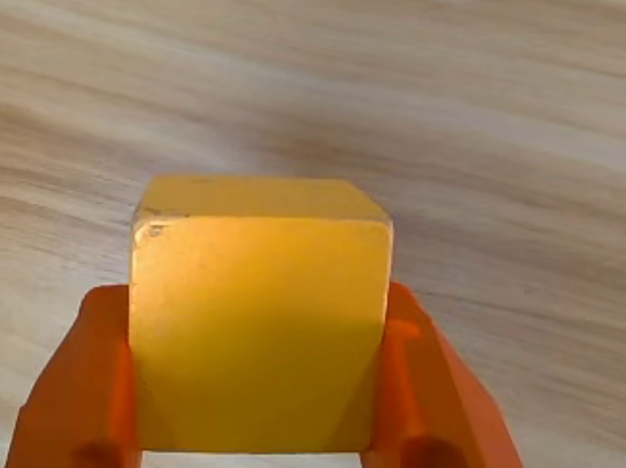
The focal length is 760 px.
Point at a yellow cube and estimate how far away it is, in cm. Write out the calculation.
Position in the image: (260, 276)
Edge pixels: (129, 311), (381, 319)
Size in the image = sqrt((381 - 129)**2 + (319 - 311)**2) = 252 px
Physical size ~ 4.1 cm
Depth = focal length * physical size / size in the image = 760 * 4.1 / 252 = 12.4 cm
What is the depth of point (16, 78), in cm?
26.7
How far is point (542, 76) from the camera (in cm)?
24.4
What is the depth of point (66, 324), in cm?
28.1
